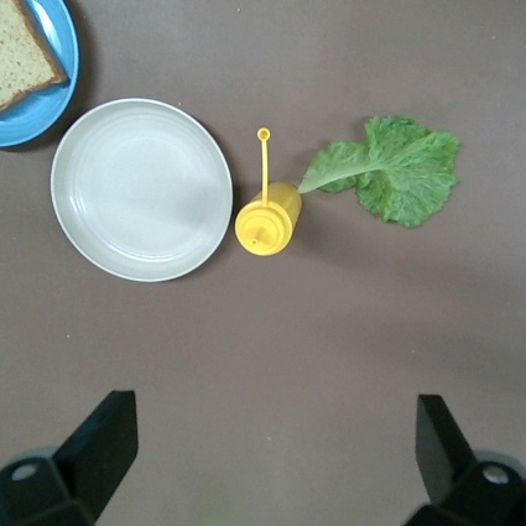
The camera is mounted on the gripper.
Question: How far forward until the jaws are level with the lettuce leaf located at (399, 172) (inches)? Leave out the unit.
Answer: 13.9

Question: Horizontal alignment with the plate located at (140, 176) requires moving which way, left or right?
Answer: left

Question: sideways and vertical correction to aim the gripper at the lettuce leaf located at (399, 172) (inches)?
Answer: 4.2 right, 3.2 up

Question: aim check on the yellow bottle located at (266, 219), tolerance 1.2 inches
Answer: Nope.

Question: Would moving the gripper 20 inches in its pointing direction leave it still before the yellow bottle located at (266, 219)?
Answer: Nope.

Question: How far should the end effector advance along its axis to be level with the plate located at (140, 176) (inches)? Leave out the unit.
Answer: 14.9

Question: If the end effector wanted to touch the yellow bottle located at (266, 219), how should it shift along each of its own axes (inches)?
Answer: 0.9 left, 1.7 up, 9.1 forward

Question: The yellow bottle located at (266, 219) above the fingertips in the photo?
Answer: Yep.

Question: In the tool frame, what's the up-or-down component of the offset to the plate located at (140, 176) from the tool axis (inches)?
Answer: 3.0 up

